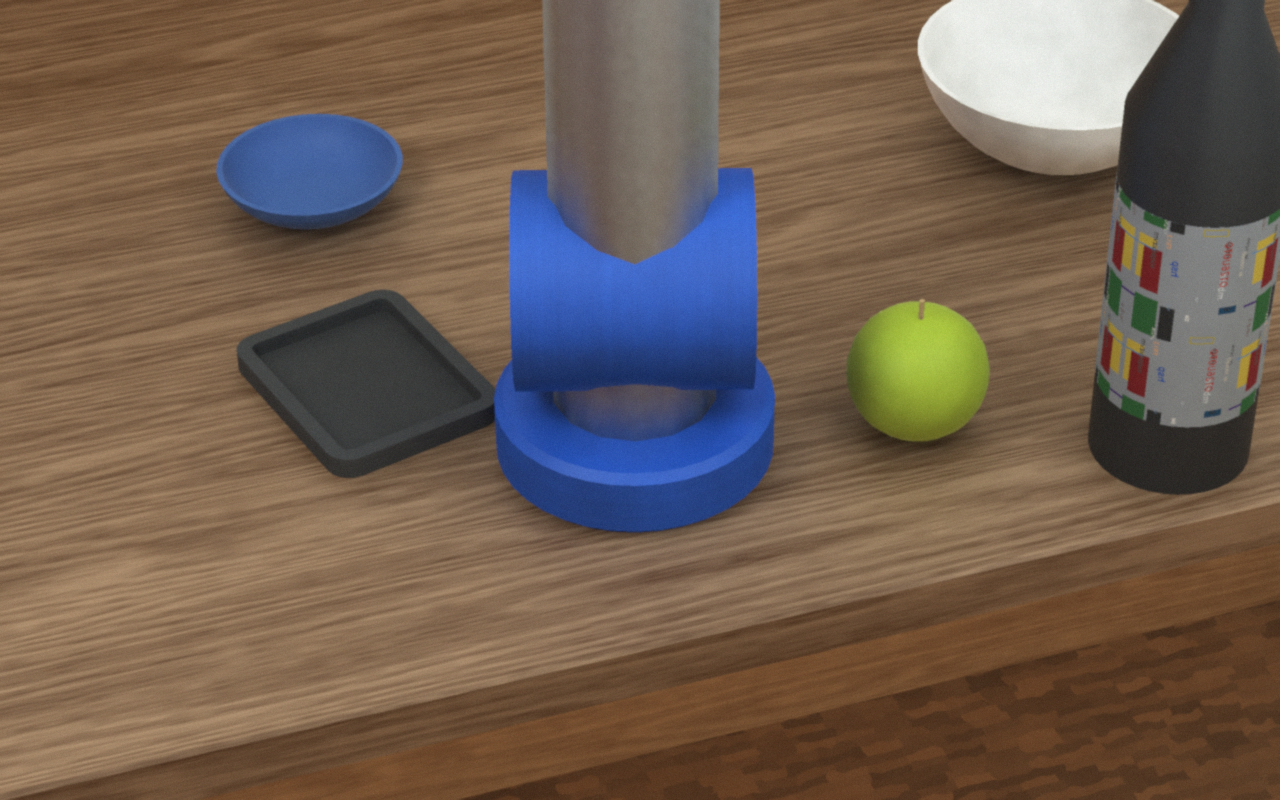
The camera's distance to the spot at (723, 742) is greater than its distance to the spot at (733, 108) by 0.7 meters.
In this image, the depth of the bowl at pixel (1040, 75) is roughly 1.6 meters.
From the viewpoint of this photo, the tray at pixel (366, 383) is 1.4 meters away.
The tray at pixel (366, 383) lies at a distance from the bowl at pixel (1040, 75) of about 0.4 meters.
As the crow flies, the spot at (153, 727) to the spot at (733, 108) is 0.6 meters.
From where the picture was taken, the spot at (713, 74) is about 1.3 meters away.
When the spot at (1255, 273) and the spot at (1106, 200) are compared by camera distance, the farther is the spot at (1106, 200).
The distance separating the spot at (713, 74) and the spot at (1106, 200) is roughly 0.4 meters.
